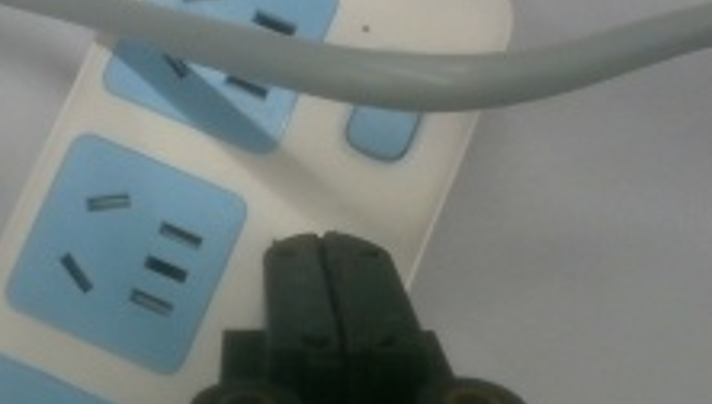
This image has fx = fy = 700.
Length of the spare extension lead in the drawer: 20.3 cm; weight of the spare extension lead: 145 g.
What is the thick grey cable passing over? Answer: The grey cable passes over the white and blue power strip.
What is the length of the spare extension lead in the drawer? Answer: The spare extension lead in the drawer is 20.3 cm long.
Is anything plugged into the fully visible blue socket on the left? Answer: No, the fully visible blue socket is empty.
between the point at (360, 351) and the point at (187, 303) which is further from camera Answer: the point at (187, 303)
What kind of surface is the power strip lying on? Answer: A plain grey surface
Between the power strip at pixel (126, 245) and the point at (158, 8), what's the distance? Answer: 1.6 inches
